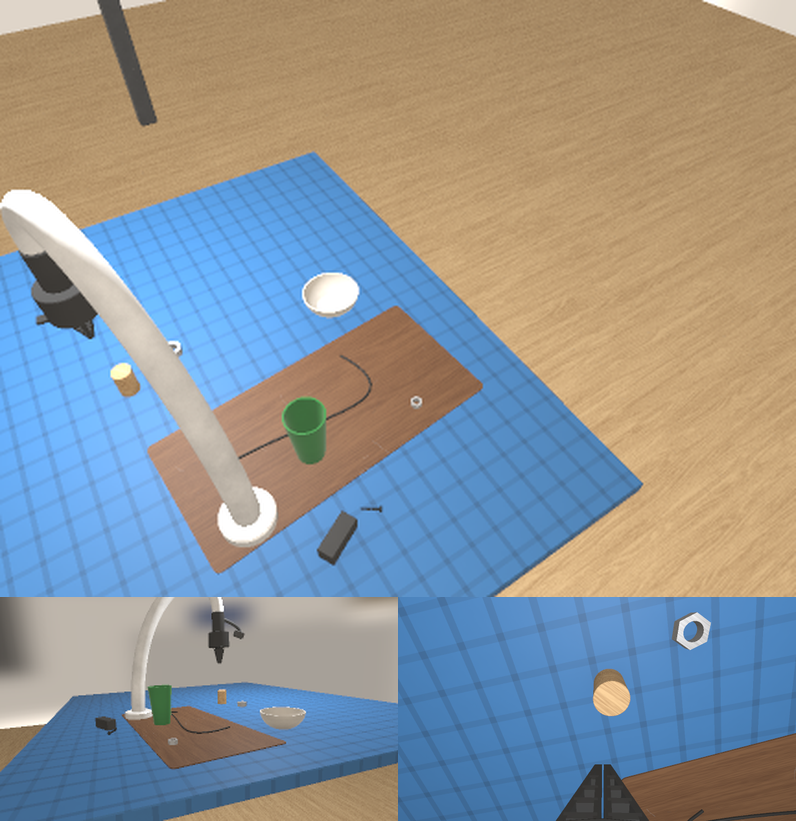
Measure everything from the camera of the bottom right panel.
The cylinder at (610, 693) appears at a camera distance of twenty-two centimetres.
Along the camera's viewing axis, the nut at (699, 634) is twenty-four centimetres out.
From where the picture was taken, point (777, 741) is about thirty centimetres away.
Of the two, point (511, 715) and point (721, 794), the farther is point (721, 794).
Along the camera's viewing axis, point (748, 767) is thirty-two centimetres out.
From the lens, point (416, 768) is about thirty-two centimetres away.
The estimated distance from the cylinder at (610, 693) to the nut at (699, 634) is twelve centimetres.
